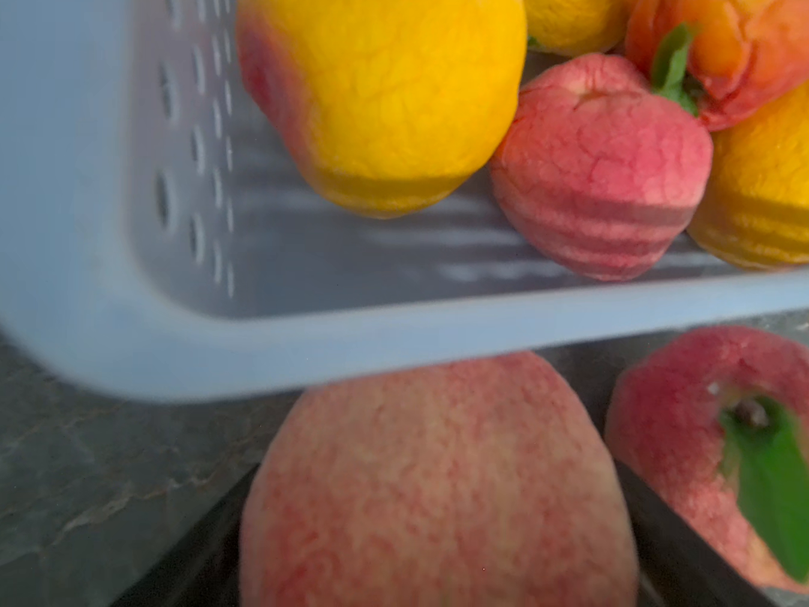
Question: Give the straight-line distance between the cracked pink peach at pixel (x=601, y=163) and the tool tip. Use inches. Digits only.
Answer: 3

